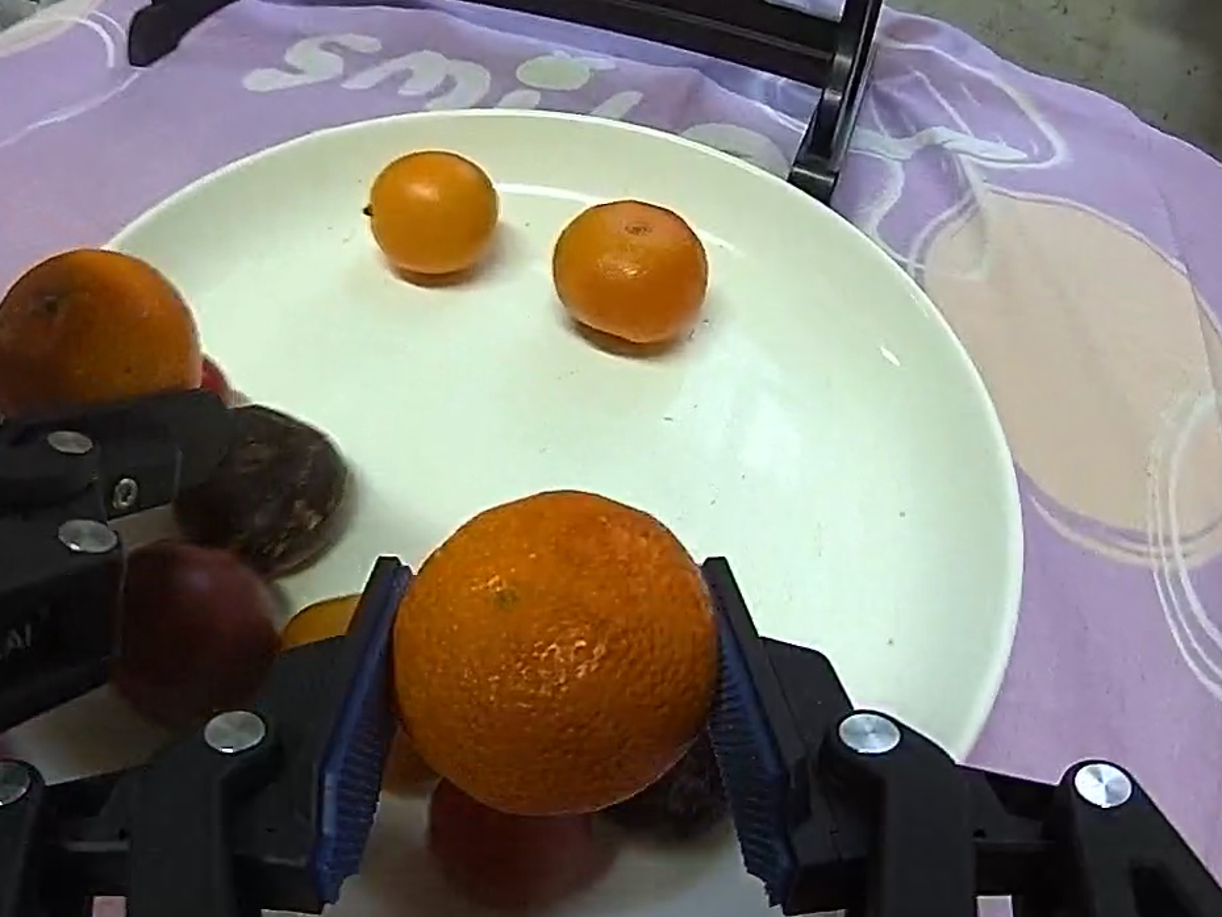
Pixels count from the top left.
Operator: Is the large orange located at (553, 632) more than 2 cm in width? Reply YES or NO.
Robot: YES
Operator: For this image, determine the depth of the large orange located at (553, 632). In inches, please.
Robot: roughly 3.4 in
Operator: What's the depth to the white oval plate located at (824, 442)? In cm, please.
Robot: roughly 21.1 cm
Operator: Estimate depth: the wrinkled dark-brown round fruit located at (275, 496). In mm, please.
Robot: roughly 169 mm
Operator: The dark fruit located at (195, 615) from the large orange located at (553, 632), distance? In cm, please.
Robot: roughly 8.1 cm
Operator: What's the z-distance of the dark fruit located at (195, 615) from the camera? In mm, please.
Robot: roughly 133 mm
